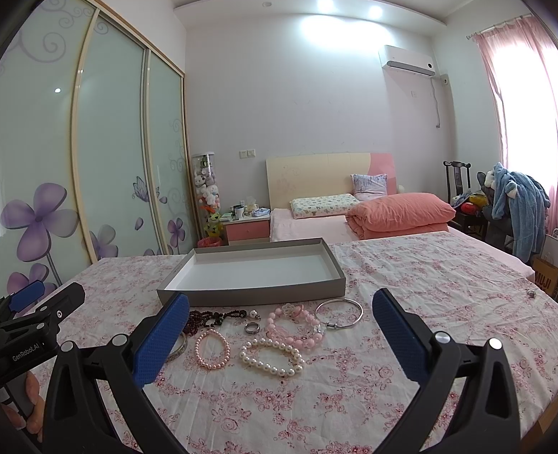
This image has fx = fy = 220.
Of the two, point 431,88 and point 380,226, which one is farther back?
point 431,88
Depth estimate for point 357,321, please. Report lengths in centimeters. Number only.
26.9
How far off is point 377,211 from whoever took this picture in centimeters? Number only.
124.4
distance camera point 408,143
Report lengths in centimeters. Number only.
227.1
How far off is point 416,284 from whoever took this picture in centimeters? Number only.
32.6
